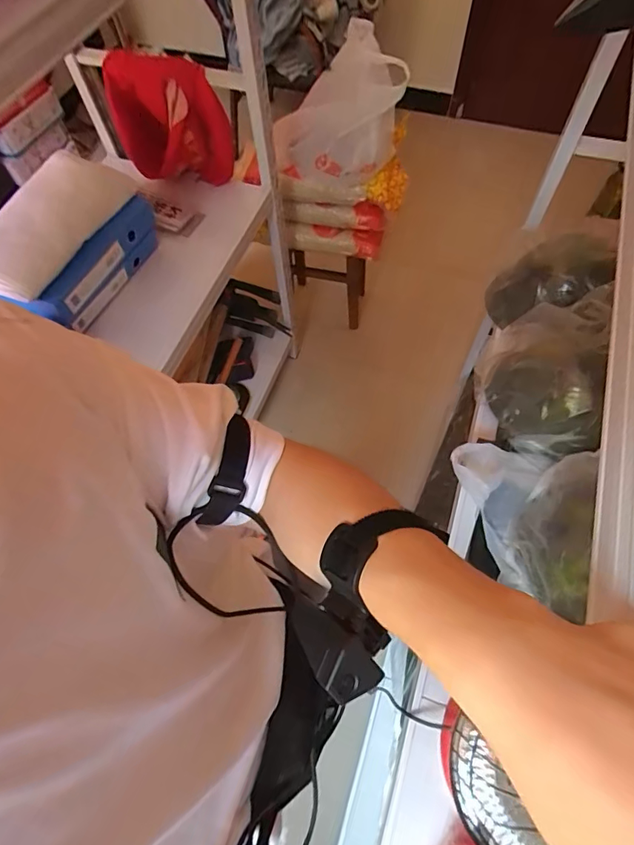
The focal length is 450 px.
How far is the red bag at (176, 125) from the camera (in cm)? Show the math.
Edge pixels: (167, 55), (167, 179)
True size ≈ 29.4 cm
Size in pixels = 179 - 55 = 124 px
Depth = focal length × true size / size in pixels = 450 × 29.4 / 124 = 106.7 cm
